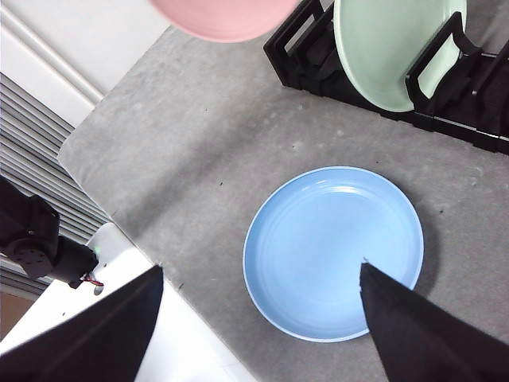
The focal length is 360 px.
Q1. How much left-right adjustment before the fingers are lined up with the blue plate @ (333,251)?
A1. 8.1 cm to the right

Q2. What's the remaining forward stroke to the blue plate @ (333,251)?
A2. 24.4 cm

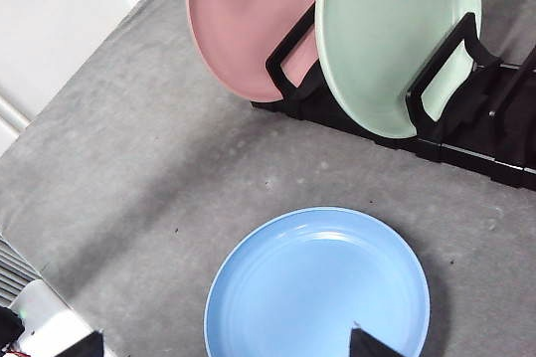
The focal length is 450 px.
Q3. How much left-right adjustment before the fingers are lined up with the blue plate @ (317,312)?
A3. 8.2 cm to the right

Q4. What's the remaining forward stroke to the blue plate @ (317,312)?
A4. 24.4 cm

